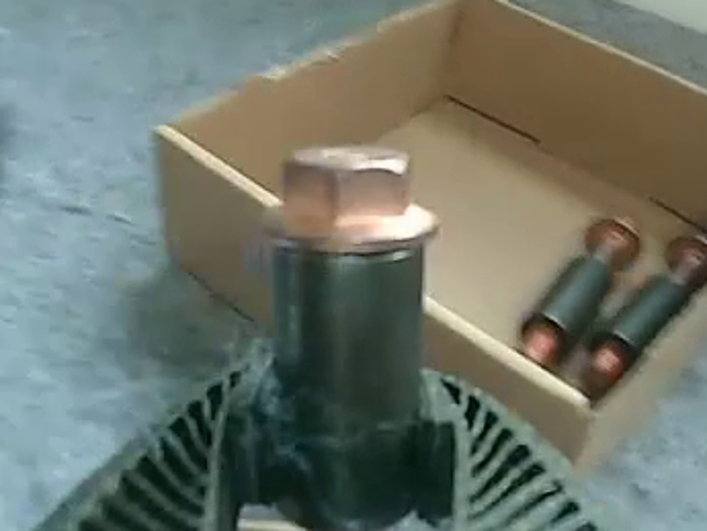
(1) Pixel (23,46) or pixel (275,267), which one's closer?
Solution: pixel (275,267)
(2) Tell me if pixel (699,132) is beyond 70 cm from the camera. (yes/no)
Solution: no
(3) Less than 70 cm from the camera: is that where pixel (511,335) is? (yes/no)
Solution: yes
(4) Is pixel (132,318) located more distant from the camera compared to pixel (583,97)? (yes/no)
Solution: no
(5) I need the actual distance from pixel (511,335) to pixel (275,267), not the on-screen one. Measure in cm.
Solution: 19.5
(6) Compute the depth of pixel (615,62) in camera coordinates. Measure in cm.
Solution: 32.2
